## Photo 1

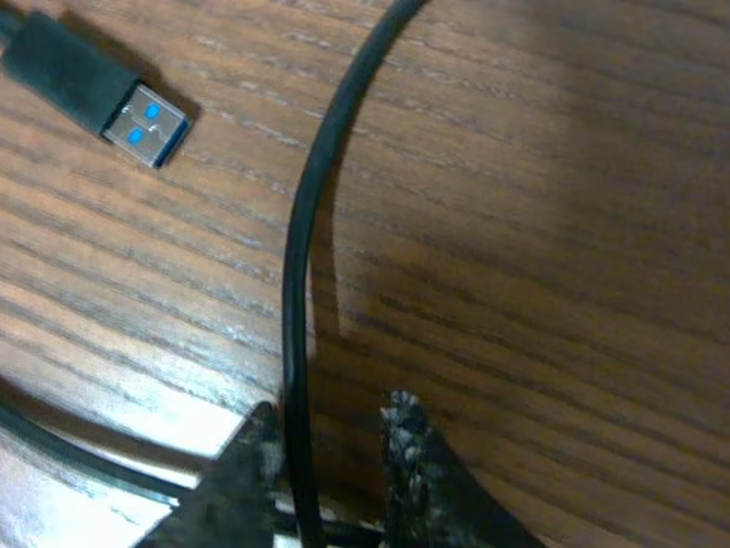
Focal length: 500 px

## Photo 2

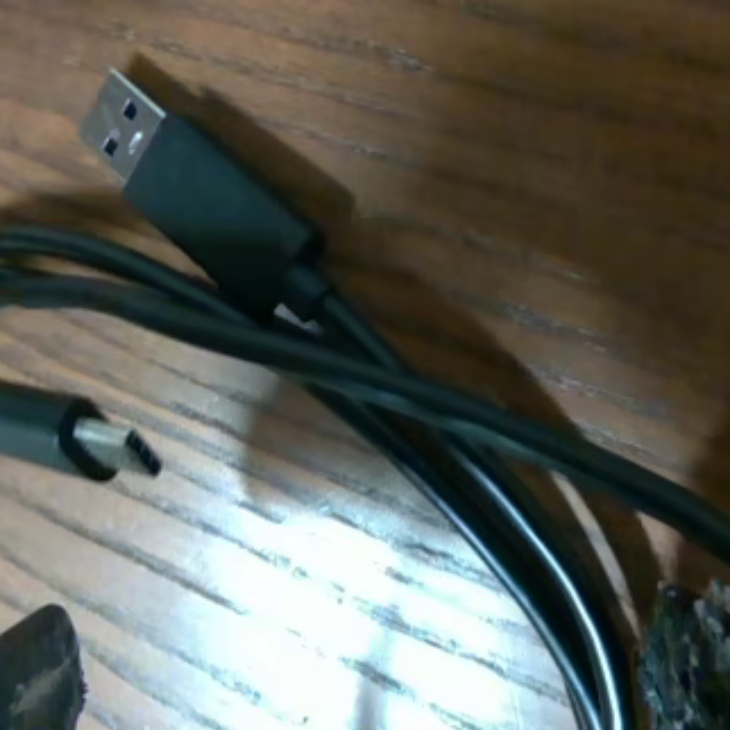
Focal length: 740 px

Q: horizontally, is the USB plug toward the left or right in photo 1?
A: Left.
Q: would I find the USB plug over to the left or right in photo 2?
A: Left.
